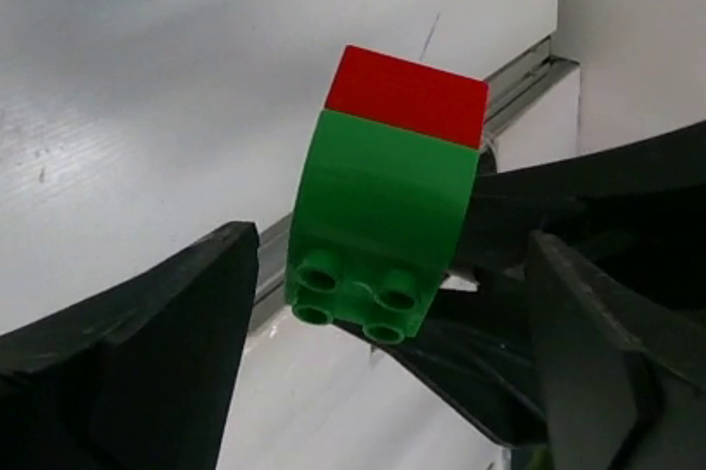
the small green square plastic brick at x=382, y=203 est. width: 0.03 m
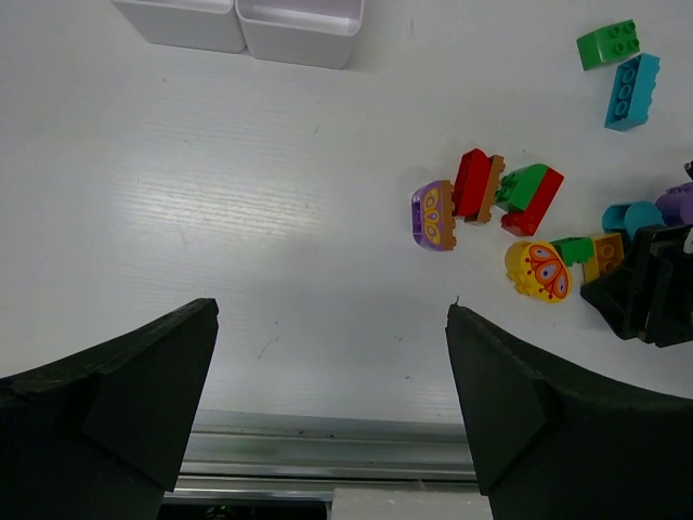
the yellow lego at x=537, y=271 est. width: 0.05 m
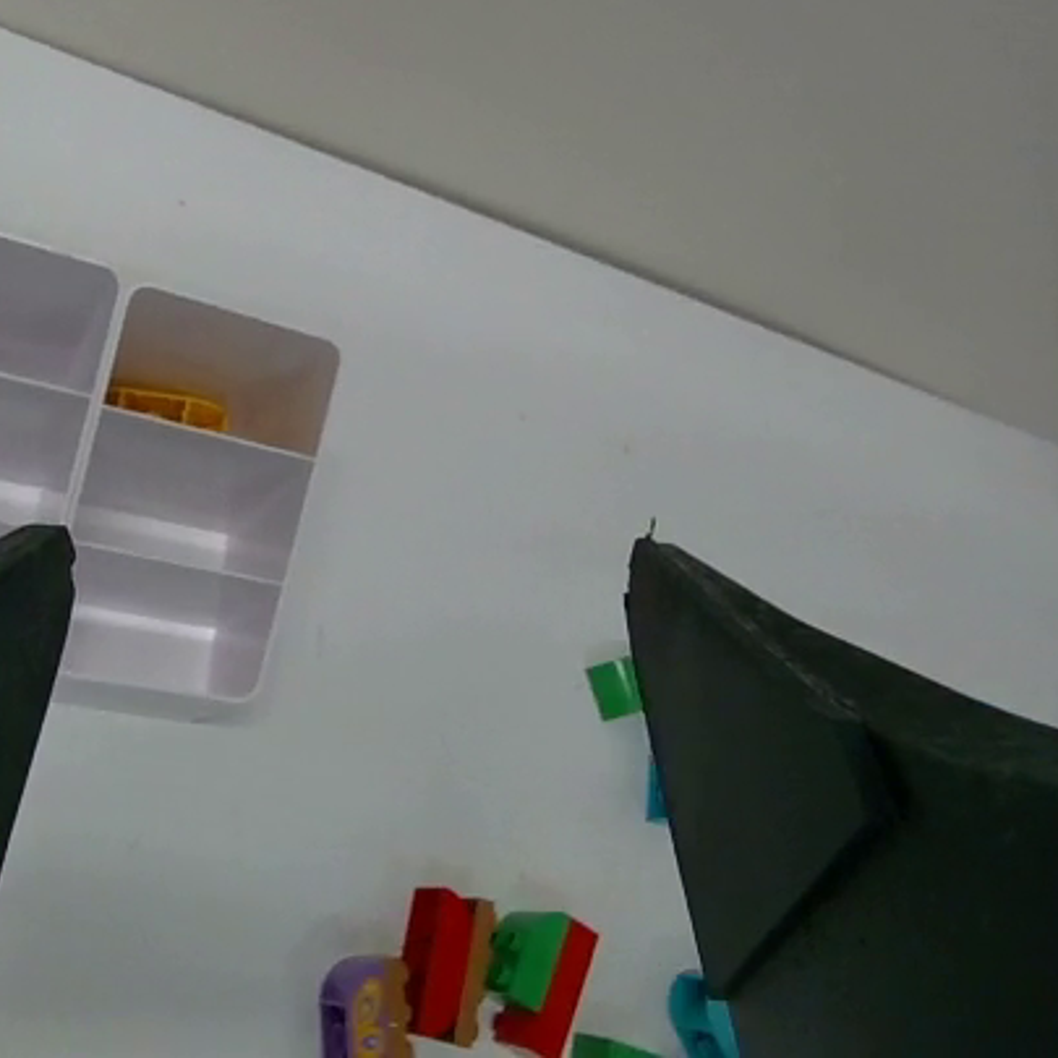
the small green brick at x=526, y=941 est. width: 0.03 m
